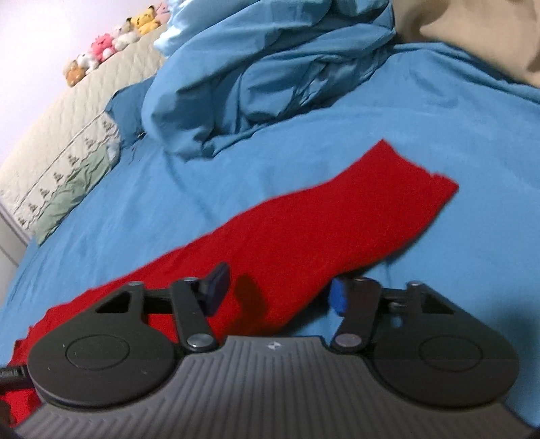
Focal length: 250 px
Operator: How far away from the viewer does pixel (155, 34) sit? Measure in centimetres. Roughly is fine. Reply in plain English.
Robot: Pixel (155, 34) has a depth from the camera of 113 centimetres.
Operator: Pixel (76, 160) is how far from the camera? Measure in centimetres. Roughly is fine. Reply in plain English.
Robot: Pixel (76, 160) lies at roughly 109 centimetres from the camera.
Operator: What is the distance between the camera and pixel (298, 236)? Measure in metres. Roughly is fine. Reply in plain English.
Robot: Pixel (298, 236) is at a depth of 0.14 metres.
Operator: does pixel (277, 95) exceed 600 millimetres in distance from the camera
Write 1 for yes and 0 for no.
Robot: 0
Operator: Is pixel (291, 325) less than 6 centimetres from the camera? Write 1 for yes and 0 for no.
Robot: 0
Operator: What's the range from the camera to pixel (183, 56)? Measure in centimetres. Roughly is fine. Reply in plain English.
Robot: Pixel (183, 56) is at a depth of 28 centimetres.
